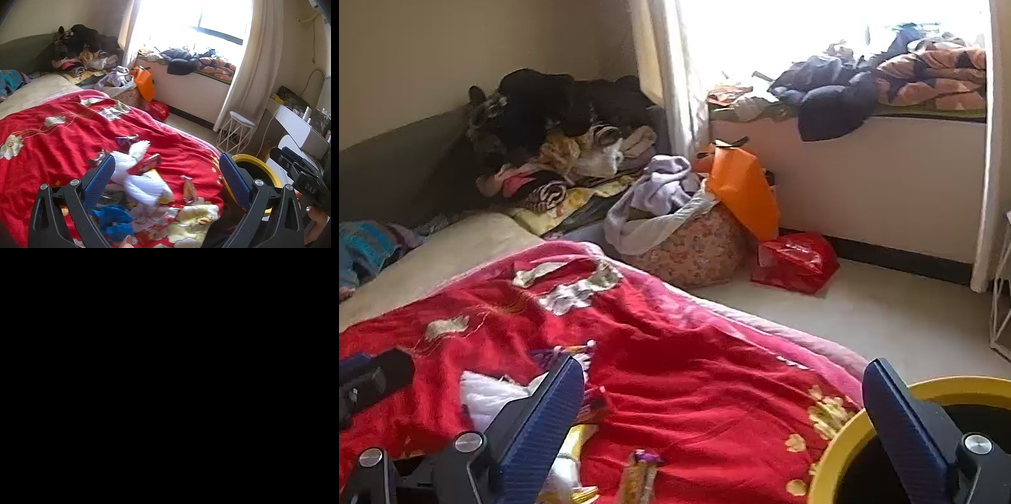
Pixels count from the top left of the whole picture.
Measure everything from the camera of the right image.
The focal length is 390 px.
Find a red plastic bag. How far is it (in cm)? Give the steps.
Location: (796, 259)
Edge pixels: (757, 252), (837, 270)
Size in the image = √((837 − 757)² + (270 − 252)²) = 82 px
Real size ≈ 35.4 cm
Distance = focal length × real size ÷ size in the image = 390 × 35.4 ÷ 82 = 168.4 cm
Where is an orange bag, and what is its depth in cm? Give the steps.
Location: (746, 193)
Edge pixels: (714, 155), (779, 224)
Size in the image = √((779 − 714)² + (224 − 155)²) = 95 px
Real size ≈ 41.8 cm
Distance = focal length × real size ÷ size in the image = 390 × 41.8 ÷ 95 = 171.6 cm
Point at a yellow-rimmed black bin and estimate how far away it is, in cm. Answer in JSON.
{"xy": [967, 395], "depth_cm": 29.3}
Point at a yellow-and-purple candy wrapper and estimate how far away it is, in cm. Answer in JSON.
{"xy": [638, 490], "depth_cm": 25.0}
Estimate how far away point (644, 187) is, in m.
1.61
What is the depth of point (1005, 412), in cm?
27.3
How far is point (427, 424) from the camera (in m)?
0.31
